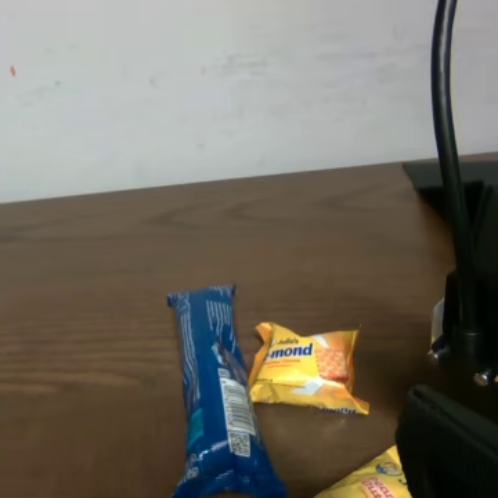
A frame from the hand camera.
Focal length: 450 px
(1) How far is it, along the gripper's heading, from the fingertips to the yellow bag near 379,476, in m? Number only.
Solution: 0.077
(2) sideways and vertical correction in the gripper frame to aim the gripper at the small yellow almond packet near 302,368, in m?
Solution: right 0.072 / down 0.116
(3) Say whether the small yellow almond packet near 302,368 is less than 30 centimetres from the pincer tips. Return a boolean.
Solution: True
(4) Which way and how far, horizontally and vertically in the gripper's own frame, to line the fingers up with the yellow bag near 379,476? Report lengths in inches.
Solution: right 3.7 / down 4.9
